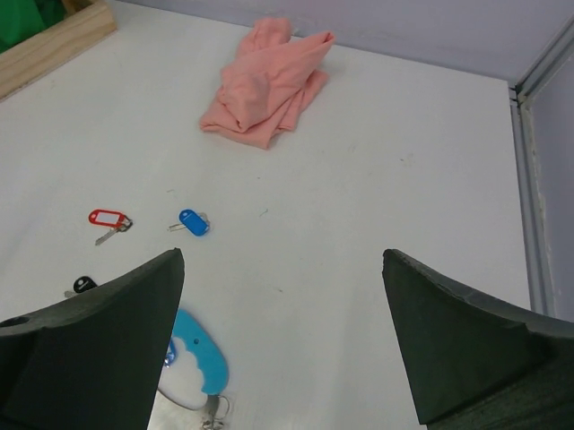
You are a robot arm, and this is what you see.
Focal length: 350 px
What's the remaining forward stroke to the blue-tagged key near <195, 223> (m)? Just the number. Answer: 0.204
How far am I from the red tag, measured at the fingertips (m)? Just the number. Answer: 0.391
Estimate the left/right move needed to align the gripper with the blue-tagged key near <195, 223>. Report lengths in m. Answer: left: 0.118
